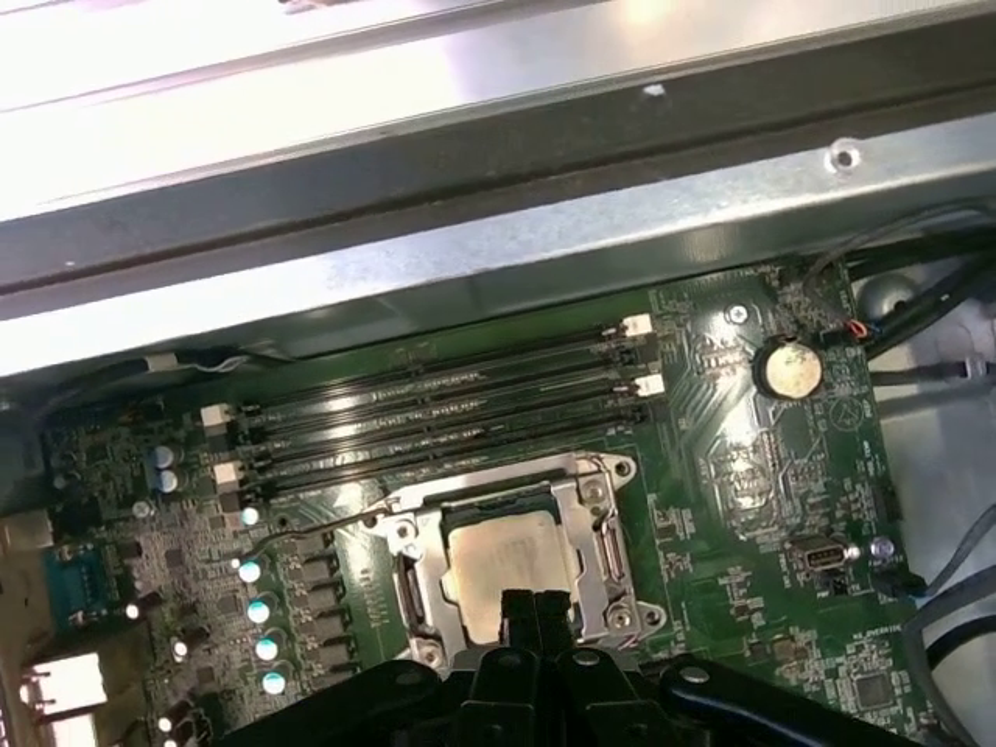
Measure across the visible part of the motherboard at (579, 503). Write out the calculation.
True size ≈ 29.4 cm
Opposite edges: (51, 510), (894, 499)
Size in pixels = √((894 - 51)² + (510 - 499)²) = 843 px
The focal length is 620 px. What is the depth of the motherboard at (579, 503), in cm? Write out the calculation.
Depth = focal length × true size / size in pixels = 620 × 29.4 / 843 = 21.6 cm
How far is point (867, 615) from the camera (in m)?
0.225
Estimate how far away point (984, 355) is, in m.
0.239
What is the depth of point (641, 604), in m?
0.224
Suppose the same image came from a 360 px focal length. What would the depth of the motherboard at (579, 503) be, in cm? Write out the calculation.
Depth = focal length × true size / size in pixels = 360 × 29.4 / 843 = 12.6 cm
